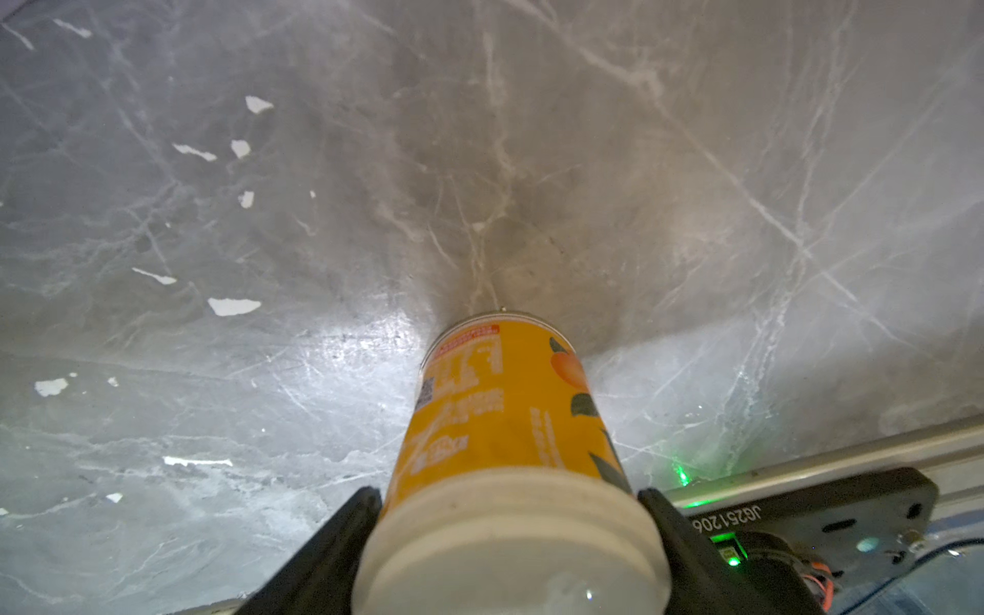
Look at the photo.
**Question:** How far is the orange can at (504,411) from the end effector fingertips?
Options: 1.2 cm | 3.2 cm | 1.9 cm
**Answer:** 3.2 cm

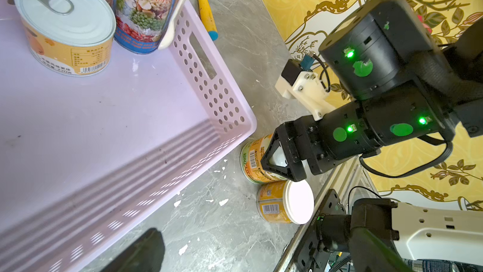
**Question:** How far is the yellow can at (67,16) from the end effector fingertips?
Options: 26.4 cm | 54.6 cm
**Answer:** 26.4 cm

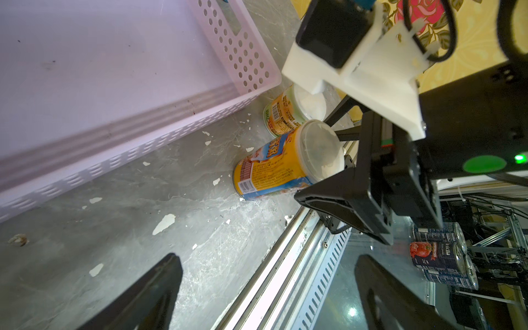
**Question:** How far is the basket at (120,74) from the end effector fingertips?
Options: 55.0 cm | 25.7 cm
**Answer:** 25.7 cm

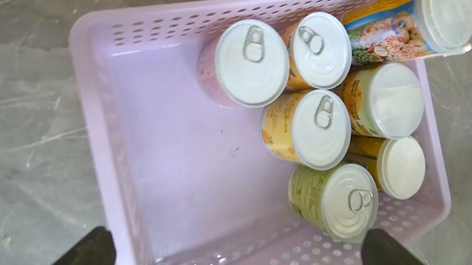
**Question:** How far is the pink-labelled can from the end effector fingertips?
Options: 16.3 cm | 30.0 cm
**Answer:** 16.3 cm

